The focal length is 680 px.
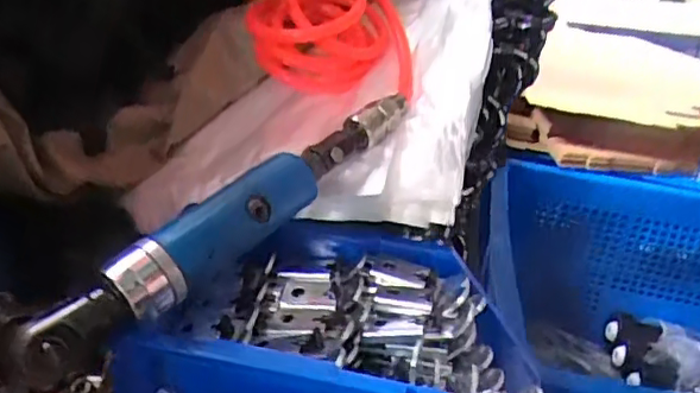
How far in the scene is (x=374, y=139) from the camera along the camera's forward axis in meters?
0.428

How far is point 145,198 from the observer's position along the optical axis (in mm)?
490

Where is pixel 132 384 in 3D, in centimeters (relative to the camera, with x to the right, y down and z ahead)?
(-10.8, 9.3, 33.5)

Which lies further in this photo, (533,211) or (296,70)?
(533,211)

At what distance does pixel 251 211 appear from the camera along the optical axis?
1.170 feet

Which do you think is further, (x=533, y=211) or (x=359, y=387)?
(x=533, y=211)

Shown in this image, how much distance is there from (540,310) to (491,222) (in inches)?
22.21

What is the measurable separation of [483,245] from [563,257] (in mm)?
559

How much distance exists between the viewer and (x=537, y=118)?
1.139 m

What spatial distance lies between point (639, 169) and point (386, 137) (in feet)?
2.700

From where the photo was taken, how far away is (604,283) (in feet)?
3.684

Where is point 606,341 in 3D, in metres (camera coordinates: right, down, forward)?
(0.422, 0.239, 1.131)

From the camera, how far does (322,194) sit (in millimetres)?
406

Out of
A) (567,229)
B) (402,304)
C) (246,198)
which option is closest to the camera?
(246,198)

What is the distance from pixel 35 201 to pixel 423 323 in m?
0.281

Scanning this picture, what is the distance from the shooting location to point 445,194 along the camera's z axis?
1.379 feet

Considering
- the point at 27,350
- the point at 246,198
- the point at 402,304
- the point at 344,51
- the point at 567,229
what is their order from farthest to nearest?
the point at 567,229
the point at 344,51
the point at 402,304
the point at 246,198
the point at 27,350

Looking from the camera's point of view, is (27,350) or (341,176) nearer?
(27,350)

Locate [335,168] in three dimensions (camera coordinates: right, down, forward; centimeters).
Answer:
(-0.9, -1.7, 40.6)

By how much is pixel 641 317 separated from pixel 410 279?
0.851m

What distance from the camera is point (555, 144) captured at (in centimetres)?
111.1

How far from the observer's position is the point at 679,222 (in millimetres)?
1103

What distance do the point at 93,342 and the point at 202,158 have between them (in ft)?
0.685
